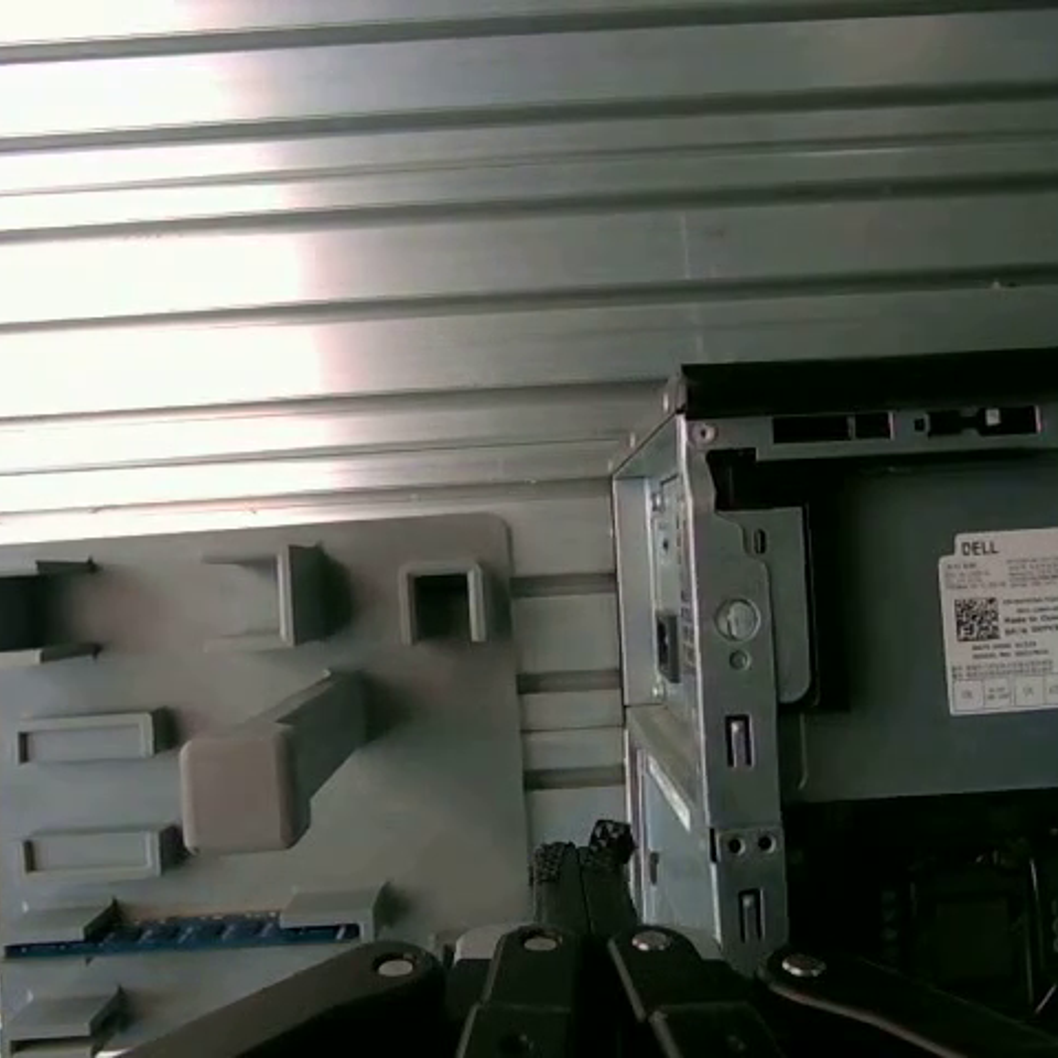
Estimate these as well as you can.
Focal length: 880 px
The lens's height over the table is 14 in.
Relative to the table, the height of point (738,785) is 7 in.
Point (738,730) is 7 in above the table.
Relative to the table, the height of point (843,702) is 6 in.
